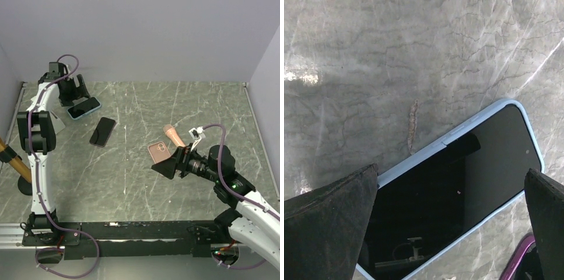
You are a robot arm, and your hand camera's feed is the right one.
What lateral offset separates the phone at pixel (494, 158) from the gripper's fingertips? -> 3.0 centimeters right.
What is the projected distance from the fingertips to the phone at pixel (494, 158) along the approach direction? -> Around 2.4 centimeters forward.
